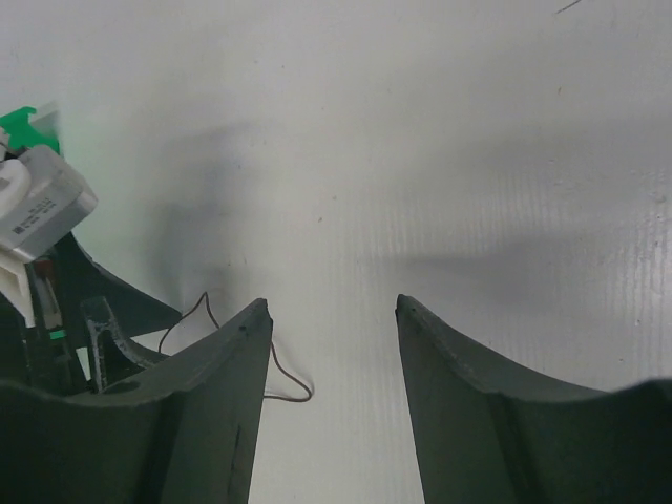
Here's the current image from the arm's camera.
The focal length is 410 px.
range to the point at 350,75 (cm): 23.3
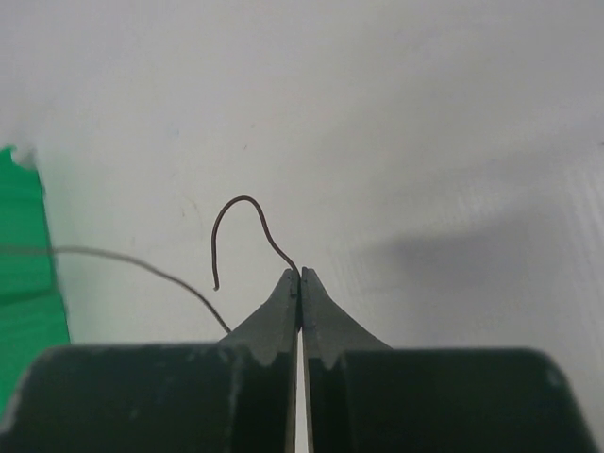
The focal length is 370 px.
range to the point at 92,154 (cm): 37.8
